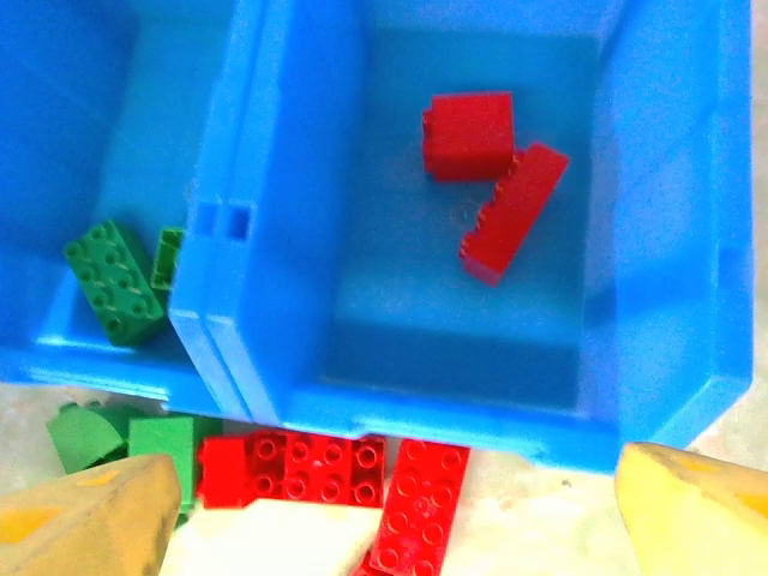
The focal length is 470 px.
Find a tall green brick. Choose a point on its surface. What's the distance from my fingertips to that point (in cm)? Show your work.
Where the fingertips would meet: pixel (396, 471), depth ≈ 9.3 cm
Tall green brick: pixel (174, 435), depth ≈ 21.6 cm
Forward = object depth − fingertip depth = 21.6 − 9.3 = 12.3 cm
Right of the fingertips ≈ -10.1 cm
Down from the fingertips ≈ 3.2 cm
Straight-line distance = √(forward² + right² + down²) = √(12.3² + (-10.1)² + 3.2²) = 16.2 cm
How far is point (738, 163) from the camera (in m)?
0.130
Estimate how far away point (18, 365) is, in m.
0.205
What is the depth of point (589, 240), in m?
0.236
